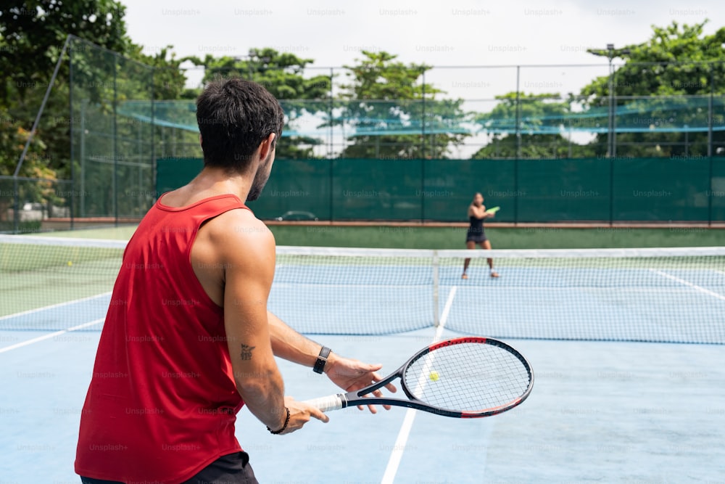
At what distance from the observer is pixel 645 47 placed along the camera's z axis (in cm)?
3625

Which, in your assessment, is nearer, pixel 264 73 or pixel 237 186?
pixel 237 186

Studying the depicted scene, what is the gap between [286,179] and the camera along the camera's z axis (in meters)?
17.0

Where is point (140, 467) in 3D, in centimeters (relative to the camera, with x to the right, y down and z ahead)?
(-46, 47, 149)

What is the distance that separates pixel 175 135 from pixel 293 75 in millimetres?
19644

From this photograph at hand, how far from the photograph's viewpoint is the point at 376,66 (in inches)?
1460

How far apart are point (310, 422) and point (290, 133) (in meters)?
13.3

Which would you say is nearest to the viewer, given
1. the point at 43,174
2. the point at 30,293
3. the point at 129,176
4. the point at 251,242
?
the point at 251,242

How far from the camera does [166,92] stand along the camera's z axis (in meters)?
39.7

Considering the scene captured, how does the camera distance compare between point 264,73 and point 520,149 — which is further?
point 264,73

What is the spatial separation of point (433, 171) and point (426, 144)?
78cm

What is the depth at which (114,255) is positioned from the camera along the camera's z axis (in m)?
15.4

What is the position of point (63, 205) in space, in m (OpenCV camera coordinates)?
(-6.00, -0.73, 14.35)

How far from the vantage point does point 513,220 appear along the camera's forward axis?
53.1 ft

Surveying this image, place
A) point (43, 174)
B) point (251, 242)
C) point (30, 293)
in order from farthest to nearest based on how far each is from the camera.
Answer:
point (43, 174)
point (30, 293)
point (251, 242)

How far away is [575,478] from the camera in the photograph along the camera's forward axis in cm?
362

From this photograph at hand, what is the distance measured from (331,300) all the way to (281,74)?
2912cm

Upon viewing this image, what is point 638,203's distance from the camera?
16031 mm

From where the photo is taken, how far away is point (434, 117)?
16.7 meters

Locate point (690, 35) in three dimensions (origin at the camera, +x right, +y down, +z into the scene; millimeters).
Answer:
(16313, -10275, 35594)

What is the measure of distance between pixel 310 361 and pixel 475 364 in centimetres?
391

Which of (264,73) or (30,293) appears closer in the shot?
(30,293)

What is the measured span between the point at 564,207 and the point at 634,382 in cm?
1104
